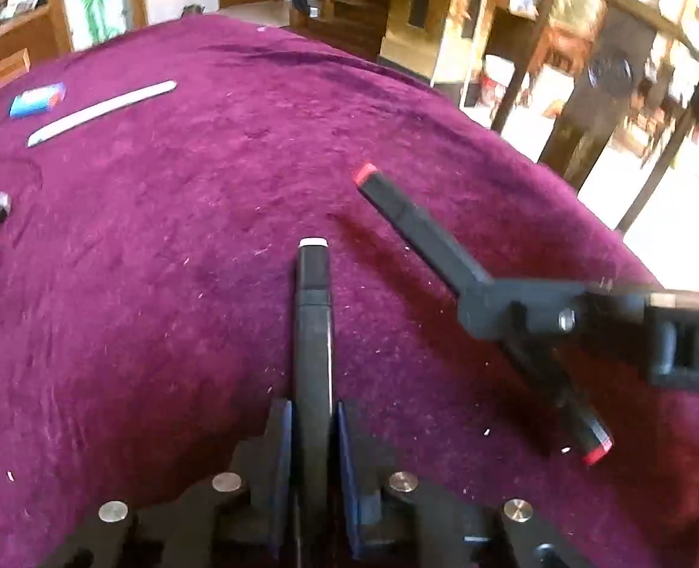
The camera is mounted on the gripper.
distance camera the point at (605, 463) Close to 12.6 centimeters.
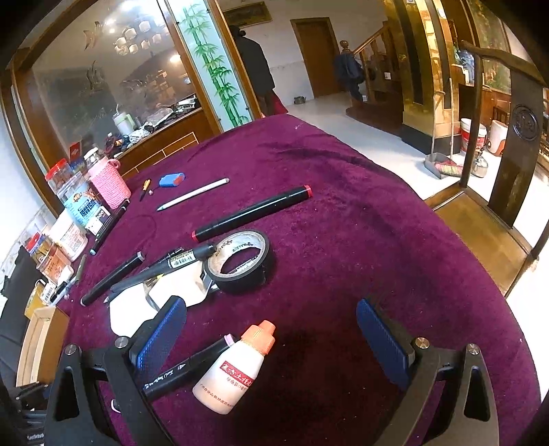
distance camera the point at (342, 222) Close to 19.9 centimeters.
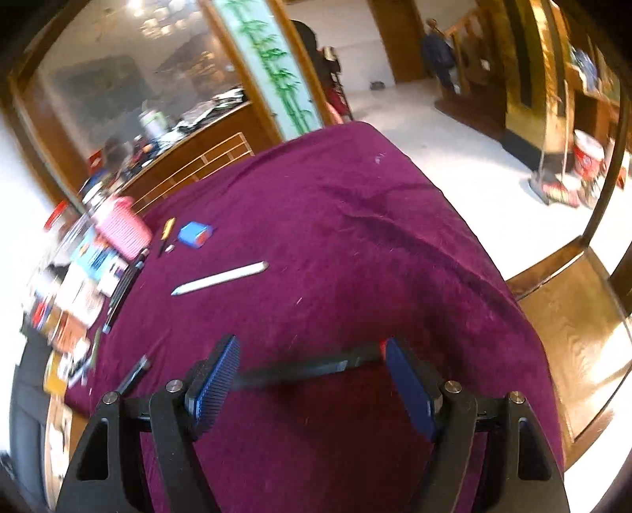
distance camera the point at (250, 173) Close to 44.5 centimeters.
